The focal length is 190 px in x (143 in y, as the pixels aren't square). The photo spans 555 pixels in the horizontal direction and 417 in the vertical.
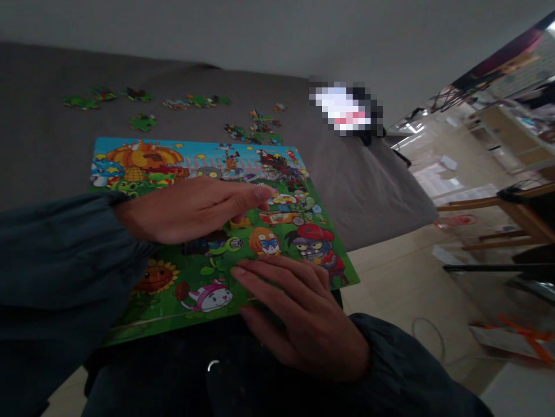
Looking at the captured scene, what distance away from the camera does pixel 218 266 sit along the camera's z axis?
0.20 metres

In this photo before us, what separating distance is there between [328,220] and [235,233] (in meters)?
0.14

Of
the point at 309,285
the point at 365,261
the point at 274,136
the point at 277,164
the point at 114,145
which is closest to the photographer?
the point at 309,285

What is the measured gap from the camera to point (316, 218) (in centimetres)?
28.0

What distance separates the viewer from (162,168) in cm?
22.7

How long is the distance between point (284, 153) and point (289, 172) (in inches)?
2.03

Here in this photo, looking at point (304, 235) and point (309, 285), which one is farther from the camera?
point (304, 235)

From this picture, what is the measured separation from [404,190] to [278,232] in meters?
0.31

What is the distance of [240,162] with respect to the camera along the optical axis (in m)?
0.28

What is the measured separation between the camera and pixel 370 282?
1141 mm

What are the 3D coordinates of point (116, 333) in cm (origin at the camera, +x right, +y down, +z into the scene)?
(-13.5, 14.0, 13.7)

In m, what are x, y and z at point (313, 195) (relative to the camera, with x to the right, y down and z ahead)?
(0.056, -0.027, 0.304)

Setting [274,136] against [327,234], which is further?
[274,136]

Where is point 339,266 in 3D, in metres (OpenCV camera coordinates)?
(0.079, 0.100, 0.253)

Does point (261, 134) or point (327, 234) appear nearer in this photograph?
point (327, 234)

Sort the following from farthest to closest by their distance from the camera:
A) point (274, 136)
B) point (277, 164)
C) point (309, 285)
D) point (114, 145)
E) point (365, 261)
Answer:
1. point (365, 261)
2. point (274, 136)
3. point (277, 164)
4. point (114, 145)
5. point (309, 285)

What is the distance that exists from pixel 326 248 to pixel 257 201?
158mm

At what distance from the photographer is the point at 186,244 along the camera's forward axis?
0.635 feet

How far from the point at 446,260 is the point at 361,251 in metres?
0.78

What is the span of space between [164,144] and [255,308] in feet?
0.95

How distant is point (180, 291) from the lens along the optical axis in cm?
17.1

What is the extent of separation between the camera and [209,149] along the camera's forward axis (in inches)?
10.66

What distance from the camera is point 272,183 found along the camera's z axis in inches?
11.24
